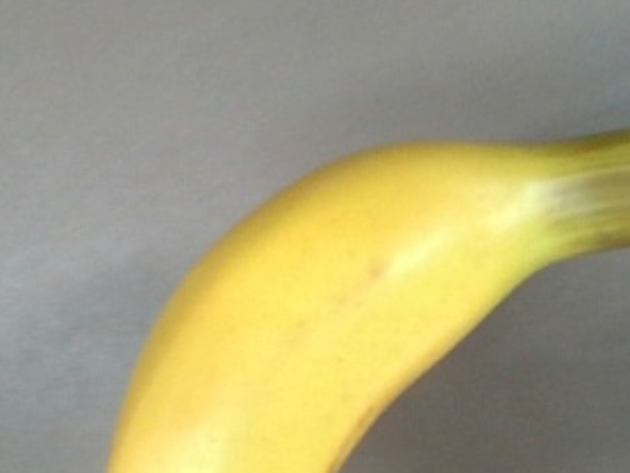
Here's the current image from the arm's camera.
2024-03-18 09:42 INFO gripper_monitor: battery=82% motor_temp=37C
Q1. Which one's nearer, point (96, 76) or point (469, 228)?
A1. Point (469, 228).

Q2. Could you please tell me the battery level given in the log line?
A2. 82%

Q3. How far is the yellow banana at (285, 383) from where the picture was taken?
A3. 12.1 centimeters.

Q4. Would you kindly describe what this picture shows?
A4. A close-up of part of a yellow banana, with its stem running off the right edge, against a plain grey surface.

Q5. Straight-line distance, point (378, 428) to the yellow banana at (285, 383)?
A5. 14.2 centimeters.

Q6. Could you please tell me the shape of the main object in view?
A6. Curved and elongated

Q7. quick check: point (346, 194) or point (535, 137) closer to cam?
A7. Point (346, 194).

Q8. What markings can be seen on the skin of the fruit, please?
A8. A few faint brownish specks

